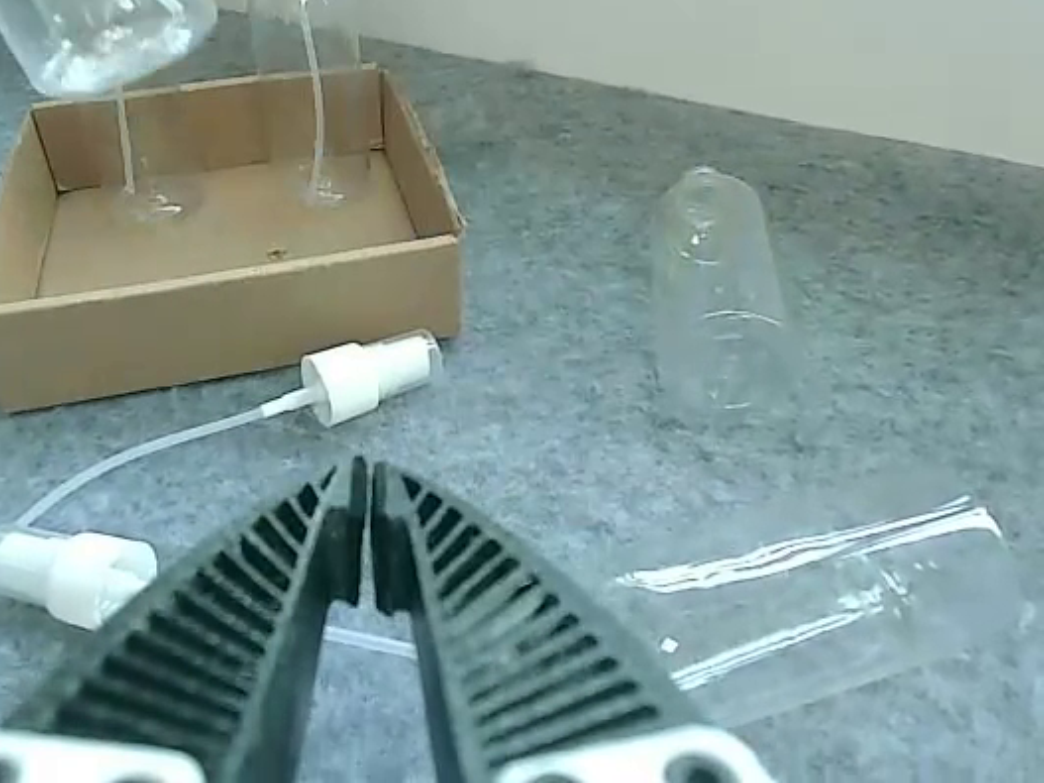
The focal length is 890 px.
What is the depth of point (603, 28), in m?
0.449
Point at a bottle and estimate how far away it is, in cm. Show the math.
Pixel: (306, 48)
Opposite edges: (251, 24), (350, 12)
Span in the image = sqrt((350 - 251)^2 + (24 - 12)^2) = 100 px
True span ≈ 3.8 cm
Depth = focal length * true span / span in the image = 890 * 3.8 / 100 = 33.8 cm
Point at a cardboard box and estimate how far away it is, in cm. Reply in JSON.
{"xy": [90, 302], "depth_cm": 26.4}
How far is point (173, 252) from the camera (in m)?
0.353
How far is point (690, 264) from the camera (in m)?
0.326
